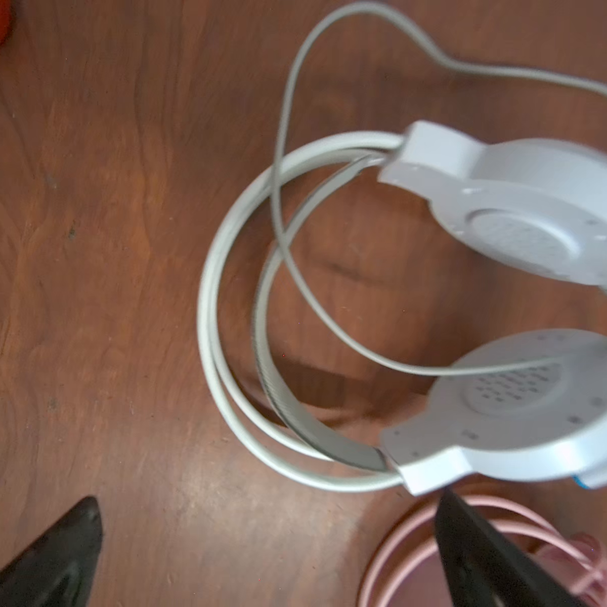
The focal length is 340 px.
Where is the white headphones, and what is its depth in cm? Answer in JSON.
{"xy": [539, 405], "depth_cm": 16.8}
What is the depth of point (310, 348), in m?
0.225
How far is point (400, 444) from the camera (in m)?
0.200
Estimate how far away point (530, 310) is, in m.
0.255
